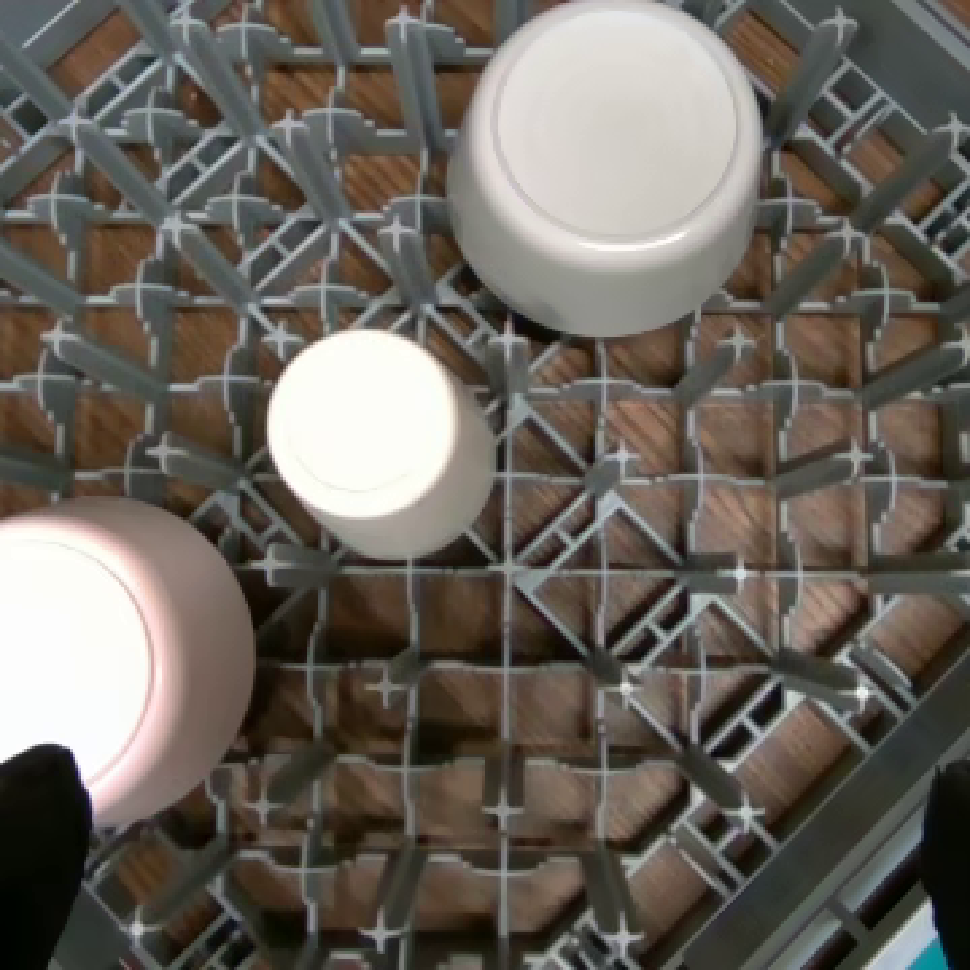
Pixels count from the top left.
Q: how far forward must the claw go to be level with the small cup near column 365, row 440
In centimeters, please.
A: Roughly 16.5 centimeters ahead of the tips.
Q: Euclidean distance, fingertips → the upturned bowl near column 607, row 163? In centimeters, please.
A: 24.0 centimeters in a straight line.
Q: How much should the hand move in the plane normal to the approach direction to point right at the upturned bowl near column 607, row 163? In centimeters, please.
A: Move 3.3 centimeters to the right and 4.2 centimeters up.
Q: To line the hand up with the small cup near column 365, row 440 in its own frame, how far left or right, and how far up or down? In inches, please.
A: To line the gripper up with the small cup near column 365, row 440 in its own frame, it should move 1.6 inches to the left and 1.1 inches down.
